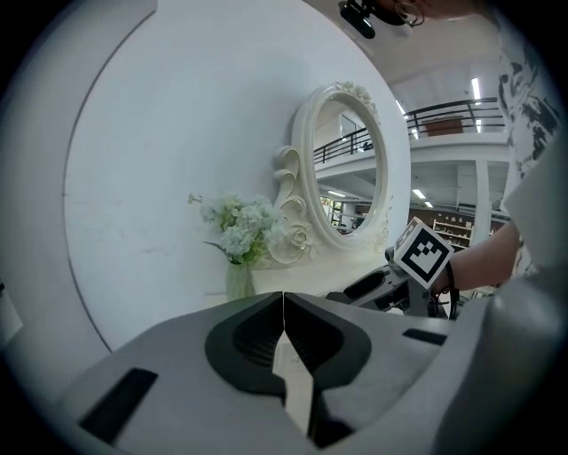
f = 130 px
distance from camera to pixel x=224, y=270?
34.5 centimeters
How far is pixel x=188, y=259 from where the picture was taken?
30.2 centimeters
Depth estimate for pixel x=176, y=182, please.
26.2 centimeters
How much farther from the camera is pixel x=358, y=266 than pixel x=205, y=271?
13.2 centimeters
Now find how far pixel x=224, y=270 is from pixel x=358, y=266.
45.8 centimeters
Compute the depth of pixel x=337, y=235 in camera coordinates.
42.7 centimeters
